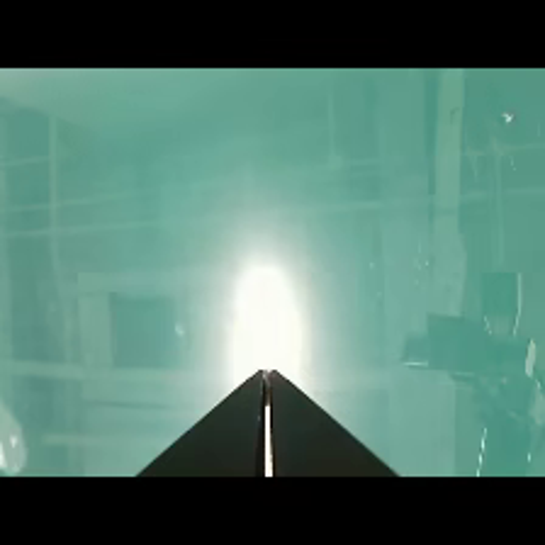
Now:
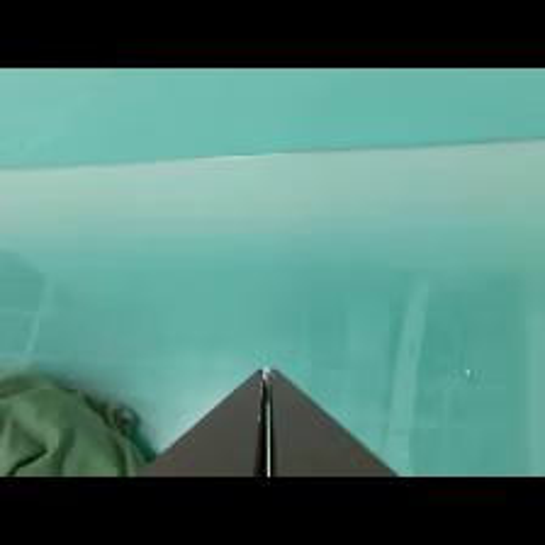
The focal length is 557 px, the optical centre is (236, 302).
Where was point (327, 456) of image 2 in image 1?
on the gripper
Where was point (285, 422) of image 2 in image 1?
on the gripper
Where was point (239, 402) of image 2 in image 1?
on the gripper
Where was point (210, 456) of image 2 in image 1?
on the gripper
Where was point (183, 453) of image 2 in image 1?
on the gripper
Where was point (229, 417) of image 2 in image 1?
on the gripper
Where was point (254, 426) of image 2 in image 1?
on the gripper
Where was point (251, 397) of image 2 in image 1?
on the gripper
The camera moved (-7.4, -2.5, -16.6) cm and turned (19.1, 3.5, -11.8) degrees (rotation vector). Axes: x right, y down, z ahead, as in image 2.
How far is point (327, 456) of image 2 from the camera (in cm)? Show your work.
Same point in image 1: it moves with the camera, so can't triangulate
Depth: about 11.2 cm
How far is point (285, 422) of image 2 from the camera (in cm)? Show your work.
Same point in image 1: it moves with the camera, so can't triangulate
Depth: about 13.1 cm
